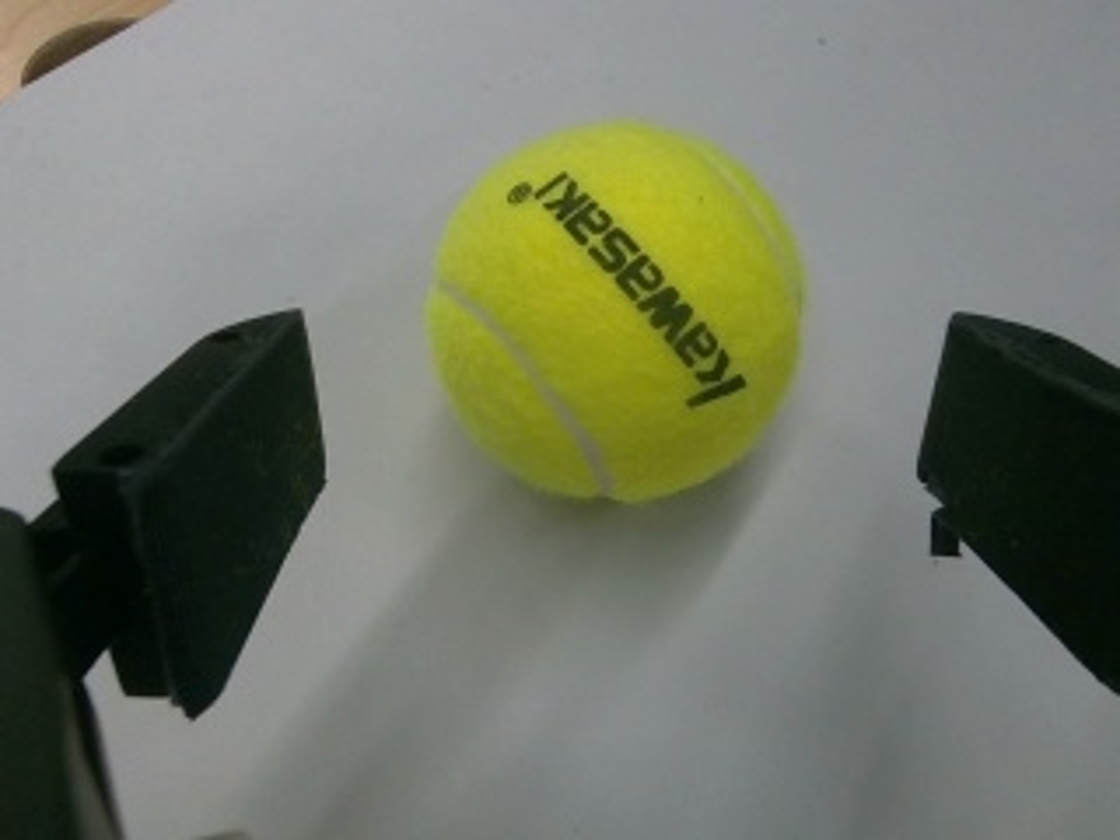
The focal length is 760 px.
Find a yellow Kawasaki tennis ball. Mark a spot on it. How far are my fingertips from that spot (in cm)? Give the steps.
Where the fingertips would meet: pixel (606, 387), depth ≈ 10.8 cm
Yellow Kawasaki tennis ball: pixel (617, 292), depth ≈ 10.8 cm
Ahead = object depth − fingertip depth = 10.8 − 10.8 = 0.0 cm
Right of the fingertips ≈ 0.2 cm
Down from the fingertips ≈ -1.3 cm
Straight-line distance = √(ahead² + right² + down²) = √(0.0² + 0.2² + (-1.3)²) = 1.3 cm
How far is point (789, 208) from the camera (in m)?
0.200
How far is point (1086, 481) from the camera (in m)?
0.075
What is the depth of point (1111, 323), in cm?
19.2
